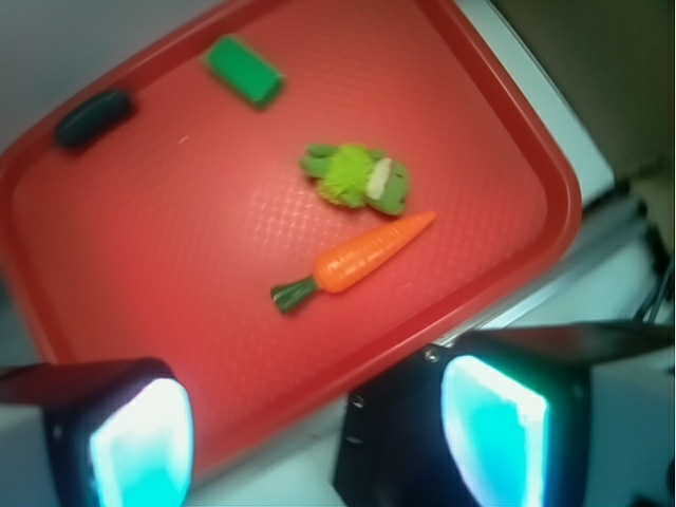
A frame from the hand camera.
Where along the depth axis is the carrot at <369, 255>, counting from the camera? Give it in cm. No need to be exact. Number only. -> 23
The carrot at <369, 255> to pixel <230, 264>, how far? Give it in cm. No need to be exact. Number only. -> 10
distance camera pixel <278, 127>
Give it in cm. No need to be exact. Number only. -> 26
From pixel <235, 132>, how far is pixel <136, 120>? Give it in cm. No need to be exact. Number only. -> 8
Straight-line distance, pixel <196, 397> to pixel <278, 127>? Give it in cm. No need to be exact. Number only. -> 21
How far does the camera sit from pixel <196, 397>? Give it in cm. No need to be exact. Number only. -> 25
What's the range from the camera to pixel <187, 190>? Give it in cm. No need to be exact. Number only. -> 27
